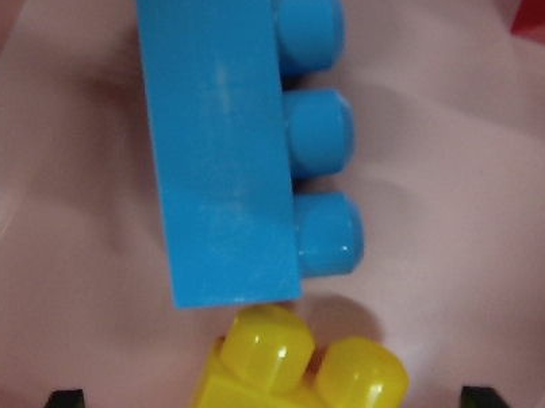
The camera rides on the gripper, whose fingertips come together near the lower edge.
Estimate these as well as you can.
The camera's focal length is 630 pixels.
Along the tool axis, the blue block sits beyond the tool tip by 3.9 cm.
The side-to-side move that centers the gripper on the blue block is 1.0 cm left.
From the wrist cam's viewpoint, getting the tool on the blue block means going up.
